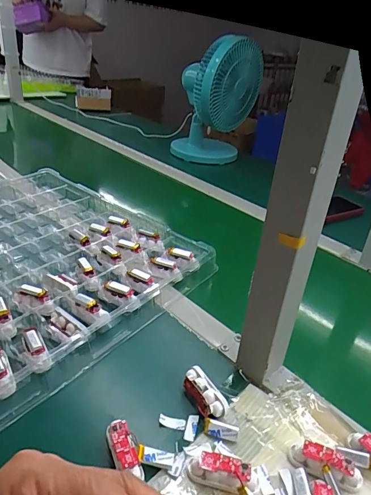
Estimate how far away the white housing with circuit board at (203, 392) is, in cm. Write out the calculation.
Endpoints: (186, 371), (222, 417)
True size ≈ 6.1 cm
Size in the image = √((222 - 186)² + (417 - 371)²) = 58 px
Focal length ≈ 380 px
Depth = focal length · true size / size in the image = 380 · 6.1 / 58 = 40.0 cm
